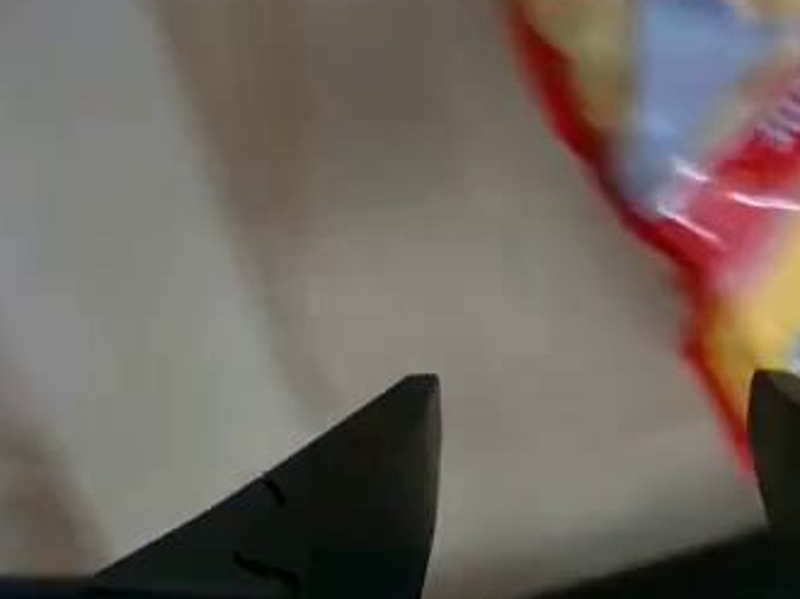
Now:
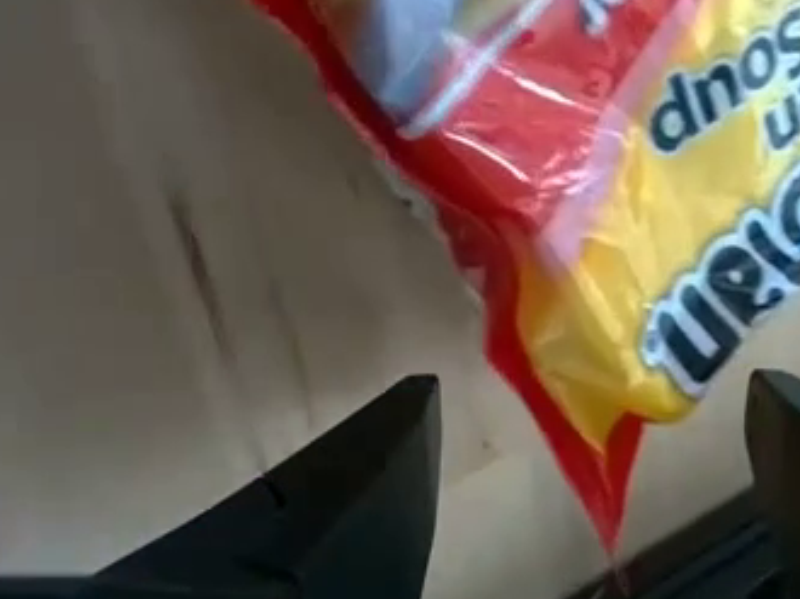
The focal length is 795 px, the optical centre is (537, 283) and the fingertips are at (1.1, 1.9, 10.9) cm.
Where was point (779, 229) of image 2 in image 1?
out of view
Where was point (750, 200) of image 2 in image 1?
out of view
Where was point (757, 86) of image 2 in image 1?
out of view
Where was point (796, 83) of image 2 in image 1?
out of view
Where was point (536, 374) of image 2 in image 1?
[707, 369]
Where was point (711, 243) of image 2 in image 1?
out of view
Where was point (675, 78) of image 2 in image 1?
out of view
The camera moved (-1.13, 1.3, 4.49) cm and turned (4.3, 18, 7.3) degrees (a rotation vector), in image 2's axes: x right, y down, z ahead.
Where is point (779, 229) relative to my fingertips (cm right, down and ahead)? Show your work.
Match in image 1: out of view, so can't triangulate
Estimated depth ~ 10.8 cm
Right of the camera = (x - centre x) * depth / focal length = (779 - 537) * 10.8 / 795 = 3.3 cm
Down from the camera = (y - centre y) * depth / focal length = (229 - 283) * 10.8 / 795 = -0.7 cm
From the fingertips = (right, down, depth) - fingertips = (3.3, -0.7, 10.8) - (1.1, 1.9, 10.9) = (2.2, -2.6, -0.1) cm
Would closing now pinch that exact spot? no
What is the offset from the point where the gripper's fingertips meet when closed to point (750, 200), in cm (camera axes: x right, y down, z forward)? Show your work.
Match in image 1: out of view, so can't triangulate
Estimated depth ~ 10.5 cm
Right of the camera = (x - centre x) * depth / focal length = (750 - 537) * 10.5 / 795 = 2.8 cm
Down from the camera = (y - centre y) * depth / focal length = (200 - 283) * 10.5 / 795 = -1.1 cm
From the fingertips = (right, down, depth) - fingertips = (2.8, -1.1, 10.5) - (1.1, 1.9, 10.9) = (1.7, -3.0, -0.4) cm
Would closing now pinch that exact spot? no
